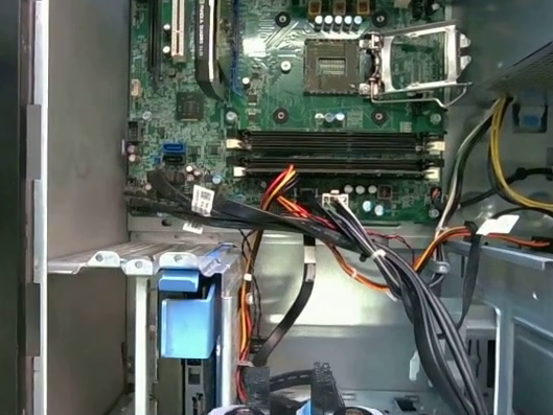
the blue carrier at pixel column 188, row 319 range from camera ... 18.3 cm
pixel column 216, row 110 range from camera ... 32.3 cm
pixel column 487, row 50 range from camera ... 26.9 cm
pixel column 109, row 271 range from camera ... 30.0 cm
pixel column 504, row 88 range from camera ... 28.2 cm
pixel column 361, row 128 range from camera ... 32.2 cm
